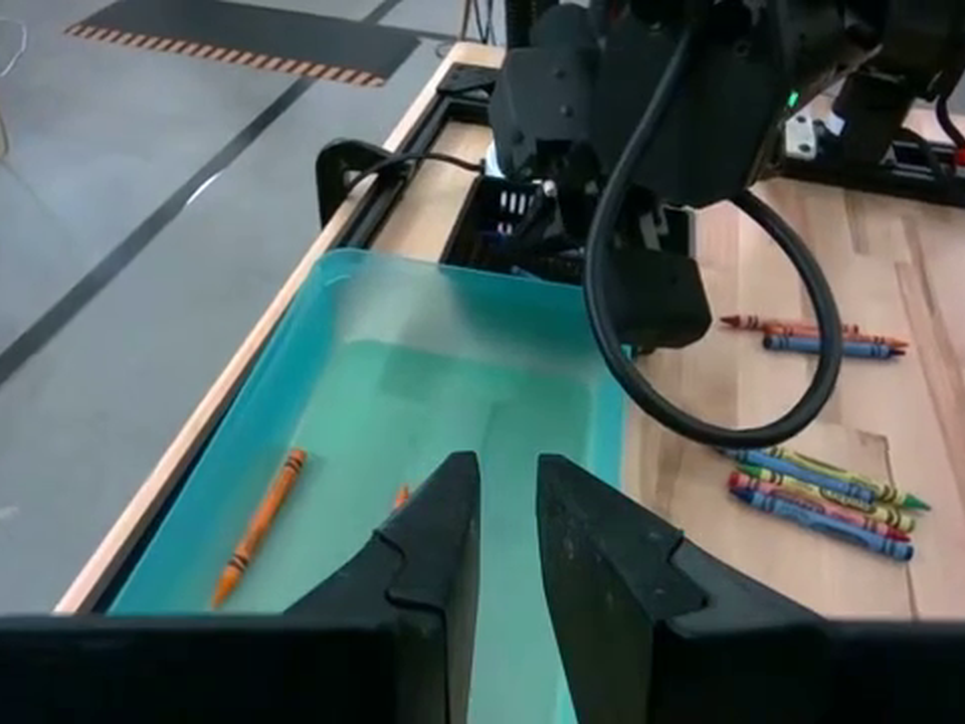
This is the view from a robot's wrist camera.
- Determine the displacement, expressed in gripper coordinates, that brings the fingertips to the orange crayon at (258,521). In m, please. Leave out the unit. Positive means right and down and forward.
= [-0.109, 0.132, 0.189]
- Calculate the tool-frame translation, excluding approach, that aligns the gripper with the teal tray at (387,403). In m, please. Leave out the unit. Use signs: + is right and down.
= [-0.050, 0.100]
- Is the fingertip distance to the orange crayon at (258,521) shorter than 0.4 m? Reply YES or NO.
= YES
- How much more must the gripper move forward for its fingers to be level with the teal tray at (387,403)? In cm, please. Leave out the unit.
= 27.0
